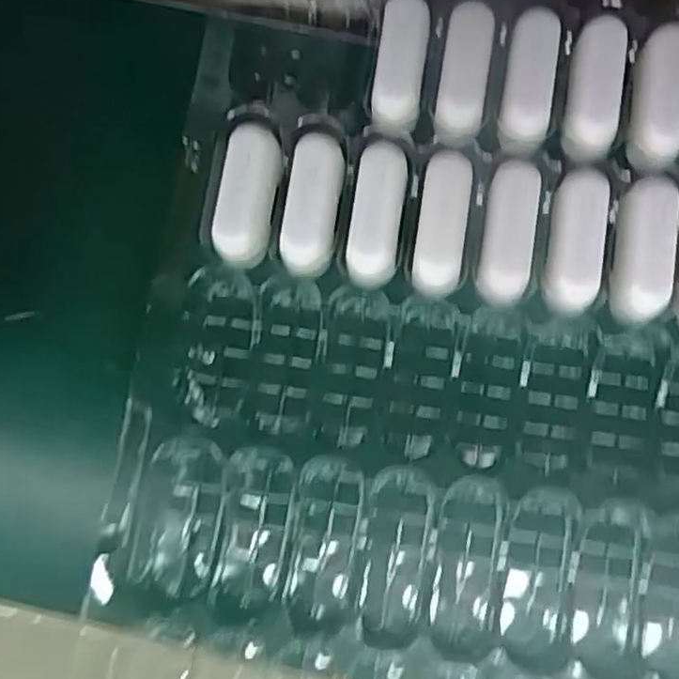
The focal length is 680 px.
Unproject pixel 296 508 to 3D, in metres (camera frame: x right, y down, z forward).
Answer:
(-0.018, 0.077, 0.316)

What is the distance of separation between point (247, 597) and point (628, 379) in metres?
0.20

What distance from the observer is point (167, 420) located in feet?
1.06

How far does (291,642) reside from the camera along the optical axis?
12.27 inches

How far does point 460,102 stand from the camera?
1.005ft

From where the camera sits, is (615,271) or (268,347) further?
(268,347)

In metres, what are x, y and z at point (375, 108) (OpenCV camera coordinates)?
(0.018, -0.109, 0.314)

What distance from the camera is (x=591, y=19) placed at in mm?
302

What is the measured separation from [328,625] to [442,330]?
143mm

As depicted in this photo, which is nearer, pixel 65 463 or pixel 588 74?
pixel 588 74

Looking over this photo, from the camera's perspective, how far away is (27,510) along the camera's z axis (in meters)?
0.35

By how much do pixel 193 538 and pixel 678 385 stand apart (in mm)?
235

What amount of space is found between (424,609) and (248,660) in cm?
8.2

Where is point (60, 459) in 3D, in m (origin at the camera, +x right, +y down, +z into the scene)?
(-0.139, 0.060, 0.357)

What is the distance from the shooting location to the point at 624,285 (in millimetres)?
294

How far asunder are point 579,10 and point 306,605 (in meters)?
0.30

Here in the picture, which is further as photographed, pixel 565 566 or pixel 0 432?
pixel 0 432

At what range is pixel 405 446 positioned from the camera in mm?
316

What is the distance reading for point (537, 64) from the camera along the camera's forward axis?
11.98 inches

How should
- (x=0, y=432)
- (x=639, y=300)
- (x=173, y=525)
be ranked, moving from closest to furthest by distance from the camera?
1. (x=639, y=300)
2. (x=173, y=525)
3. (x=0, y=432)

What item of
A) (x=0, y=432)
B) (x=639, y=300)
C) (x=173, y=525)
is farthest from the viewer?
(x=0, y=432)

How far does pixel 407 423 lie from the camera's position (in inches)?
12.50
